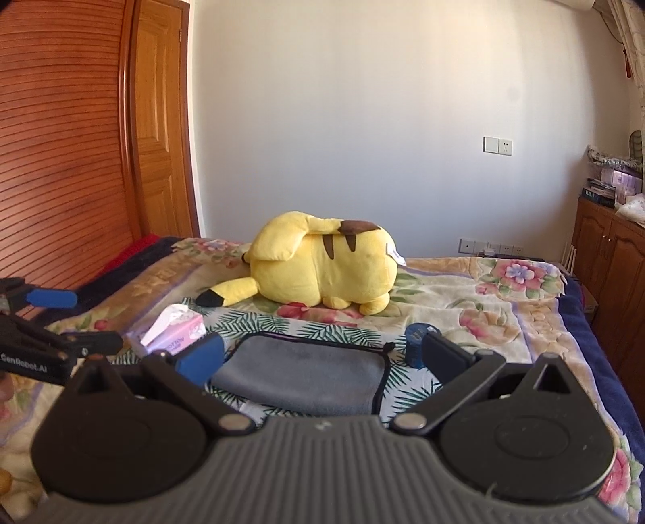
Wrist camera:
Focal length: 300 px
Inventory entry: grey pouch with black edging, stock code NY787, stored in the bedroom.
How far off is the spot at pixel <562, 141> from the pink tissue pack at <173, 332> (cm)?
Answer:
around 189.7 centimetres
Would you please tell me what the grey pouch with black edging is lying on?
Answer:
A leaf-patterned cloth
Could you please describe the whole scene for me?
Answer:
A bedroom with a plain pale wall has a bed covered in a floral bedspread, with a yellow plush toy, a grey pouch and a pink and white tissue pack lying on it. Black robotic gripper parts fill the foreground. Wooden furniture and a wooden door stand around the bed.
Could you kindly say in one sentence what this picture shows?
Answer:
It shows robotic gripper parts in front of a bed with a yellow plush toy and a few small items on it.
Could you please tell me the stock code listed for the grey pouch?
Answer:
NY787
